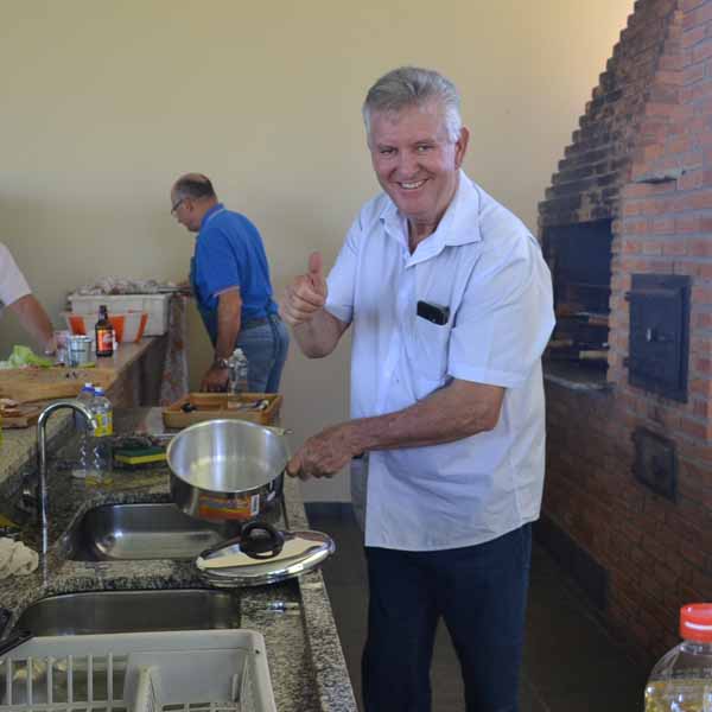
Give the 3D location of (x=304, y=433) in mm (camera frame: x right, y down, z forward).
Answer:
(-275, 414, 4875)

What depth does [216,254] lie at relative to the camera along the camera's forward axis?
13.1 feet

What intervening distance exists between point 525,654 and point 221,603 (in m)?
2.05

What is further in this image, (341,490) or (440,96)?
(341,490)

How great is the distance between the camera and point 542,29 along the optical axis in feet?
15.3

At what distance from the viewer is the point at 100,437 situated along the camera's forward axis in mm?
2295

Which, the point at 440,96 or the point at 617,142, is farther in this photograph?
the point at 617,142

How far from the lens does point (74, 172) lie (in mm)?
4602

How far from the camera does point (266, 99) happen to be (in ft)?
15.1

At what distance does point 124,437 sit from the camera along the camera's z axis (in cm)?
261

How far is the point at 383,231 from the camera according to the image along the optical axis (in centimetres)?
199

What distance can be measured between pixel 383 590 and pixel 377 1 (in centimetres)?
346

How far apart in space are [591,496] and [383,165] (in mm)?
2438

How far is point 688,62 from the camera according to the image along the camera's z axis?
308 cm

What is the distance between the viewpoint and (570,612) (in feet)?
12.2

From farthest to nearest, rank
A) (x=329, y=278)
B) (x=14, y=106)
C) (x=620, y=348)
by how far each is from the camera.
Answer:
1. (x=14, y=106)
2. (x=620, y=348)
3. (x=329, y=278)

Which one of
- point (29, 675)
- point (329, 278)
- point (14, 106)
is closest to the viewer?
point (29, 675)

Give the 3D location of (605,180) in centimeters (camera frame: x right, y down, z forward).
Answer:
(106, -74, 388)

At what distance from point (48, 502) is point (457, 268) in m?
1.06

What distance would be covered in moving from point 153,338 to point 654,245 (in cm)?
230

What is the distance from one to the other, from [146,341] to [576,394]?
195 cm

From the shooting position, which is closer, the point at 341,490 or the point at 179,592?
the point at 179,592

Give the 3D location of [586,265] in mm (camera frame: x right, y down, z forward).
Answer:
(1133, -445, 4492)
